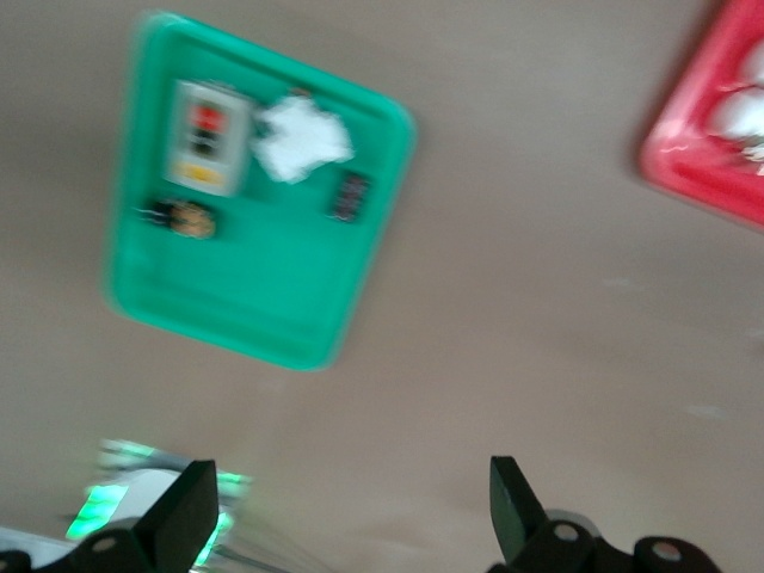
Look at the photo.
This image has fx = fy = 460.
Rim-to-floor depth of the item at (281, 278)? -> Approx. 0.027 meters
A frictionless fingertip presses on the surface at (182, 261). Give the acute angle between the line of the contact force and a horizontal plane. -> Approx. 89°
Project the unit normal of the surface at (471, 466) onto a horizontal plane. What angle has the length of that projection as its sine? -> Approx. 0°
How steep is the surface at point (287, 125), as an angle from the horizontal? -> Approx. 4°
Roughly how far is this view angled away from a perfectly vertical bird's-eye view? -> Approx. 25°
